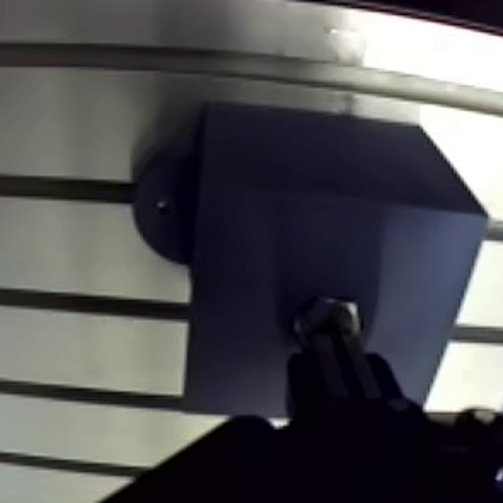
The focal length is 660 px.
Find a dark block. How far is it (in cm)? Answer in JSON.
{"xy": [343, 217], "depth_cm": 15.7}
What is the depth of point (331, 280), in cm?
16.7
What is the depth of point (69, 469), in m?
0.317
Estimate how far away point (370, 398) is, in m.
0.142
